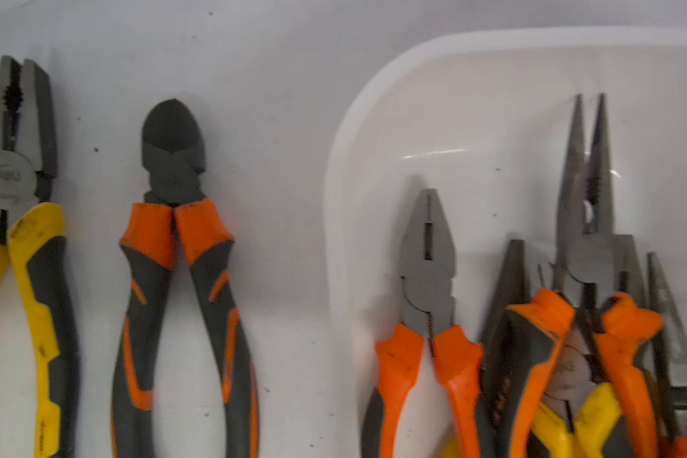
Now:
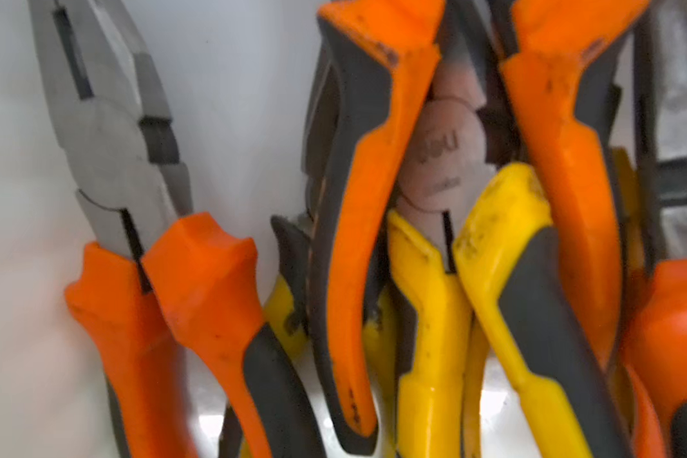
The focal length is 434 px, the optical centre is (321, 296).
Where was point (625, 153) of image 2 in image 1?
[648, 375]
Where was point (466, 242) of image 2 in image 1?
[581, 418]
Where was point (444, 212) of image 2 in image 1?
[565, 401]
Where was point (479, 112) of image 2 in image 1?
[585, 355]
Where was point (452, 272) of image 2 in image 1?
[572, 432]
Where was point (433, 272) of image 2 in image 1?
[560, 431]
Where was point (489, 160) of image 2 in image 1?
[591, 379]
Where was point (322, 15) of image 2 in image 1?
[520, 314]
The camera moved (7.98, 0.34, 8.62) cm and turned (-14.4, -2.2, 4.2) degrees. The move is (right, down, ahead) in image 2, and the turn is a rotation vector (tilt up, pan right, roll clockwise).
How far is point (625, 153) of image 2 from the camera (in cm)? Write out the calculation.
Match in image 1: (648, 375)
Lens distortion: small, but non-square pixels can throw off triangulation
Depth ≈ 9.0 cm
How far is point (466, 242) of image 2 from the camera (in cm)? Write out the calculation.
Match in image 1: (581, 418)
Lens distortion: small, but non-square pixels can throw off triangulation
Depth ≈ 8.0 cm
